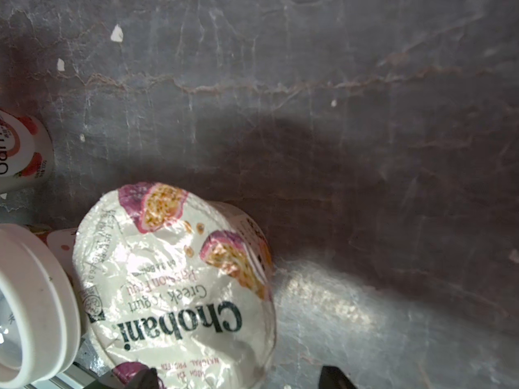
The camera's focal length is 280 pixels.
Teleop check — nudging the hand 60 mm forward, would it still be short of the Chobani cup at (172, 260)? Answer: No
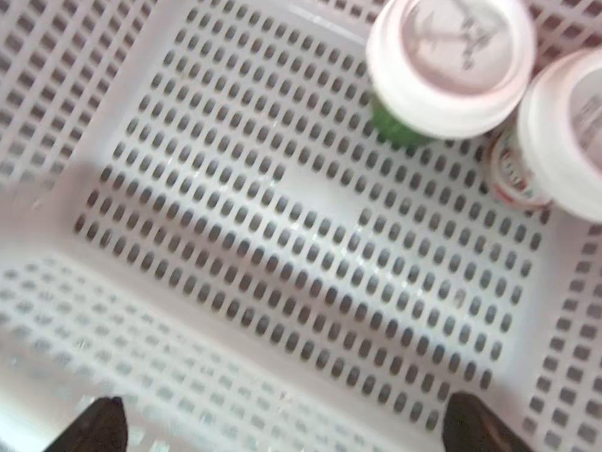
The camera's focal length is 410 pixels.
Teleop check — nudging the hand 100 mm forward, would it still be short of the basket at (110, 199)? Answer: Yes
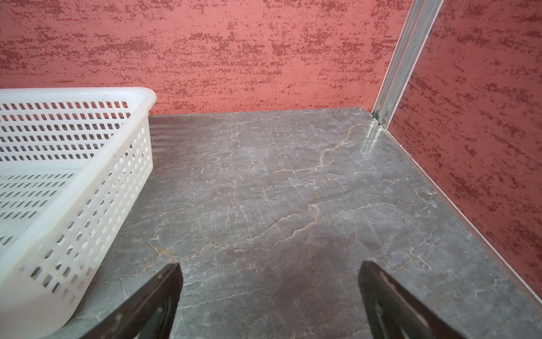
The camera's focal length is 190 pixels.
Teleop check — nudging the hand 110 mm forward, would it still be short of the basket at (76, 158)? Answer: Yes
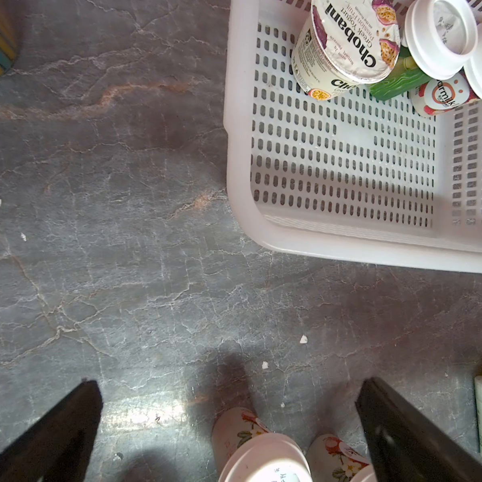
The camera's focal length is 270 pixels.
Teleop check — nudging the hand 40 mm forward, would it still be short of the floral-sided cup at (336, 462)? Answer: Yes
